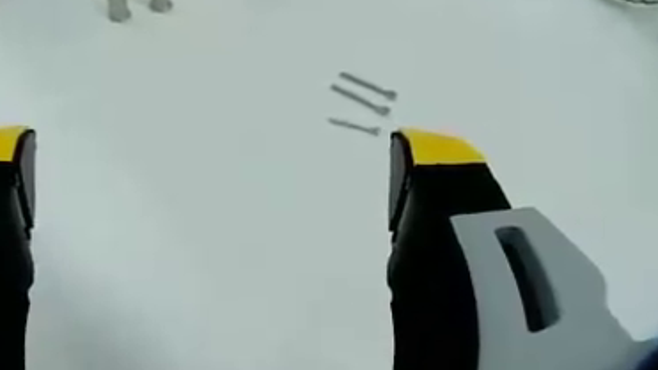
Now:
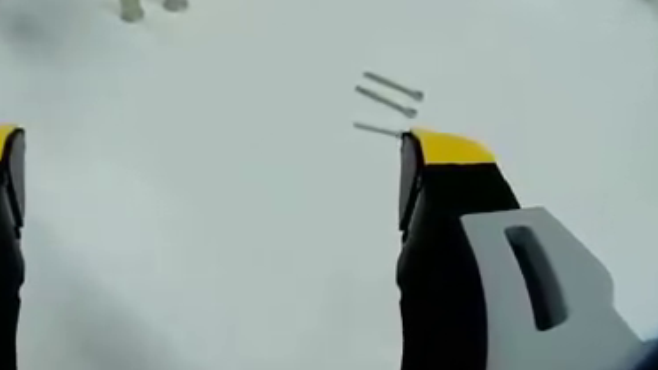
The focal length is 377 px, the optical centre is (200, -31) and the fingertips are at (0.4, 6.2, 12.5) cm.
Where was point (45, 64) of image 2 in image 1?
[34, 62]
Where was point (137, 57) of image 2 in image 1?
[124, 56]
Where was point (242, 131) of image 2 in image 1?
[223, 126]
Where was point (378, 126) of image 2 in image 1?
[352, 122]
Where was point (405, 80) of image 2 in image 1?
[379, 81]
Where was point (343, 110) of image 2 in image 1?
[319, 109]
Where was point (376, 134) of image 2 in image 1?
[349, 130]
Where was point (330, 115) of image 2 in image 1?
[309, 116]
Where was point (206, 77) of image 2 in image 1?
[190, 74]
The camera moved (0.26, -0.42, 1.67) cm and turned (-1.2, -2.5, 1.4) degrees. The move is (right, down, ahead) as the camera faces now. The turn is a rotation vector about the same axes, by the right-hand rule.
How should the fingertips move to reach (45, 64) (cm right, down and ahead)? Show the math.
Match in image 1: (34, 62)
Lens distortion: too large to triangulate
Depth ≈ 33.2 cm
Right of the camera ≈ -15.0 cm
Down from the camera ≈ 9.1 cm
Offset = (right, down, depth) − fingertips = (-15.0, 9.1, 33.2) − (0.4, 6.2, 12.5) = (-15.4, 2.9, 20.7) cm
Between the fingers? no
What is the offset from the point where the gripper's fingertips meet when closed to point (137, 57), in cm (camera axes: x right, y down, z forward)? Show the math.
Match in image 1: (124, 56)
Lens distortion: small
Without the rotation = (124, 56) rotated by (1.2, 2.5, -1.4) degrees = (143, 49)
Shift in y = 49 − 57 = -8 px, too small to triangulate
Depth ≈ 33.2 cm
Right of the camera ≈ -5.8 cm
Down from the camera ≈ 8.0 cm
Offset = (right, down, depth) − fingertips = (-5.8, 8.0, 33.2) − (0.4, 6.2, 12.5) = (-6.2, 1.8, 20.7) cm
Between the fingers? no
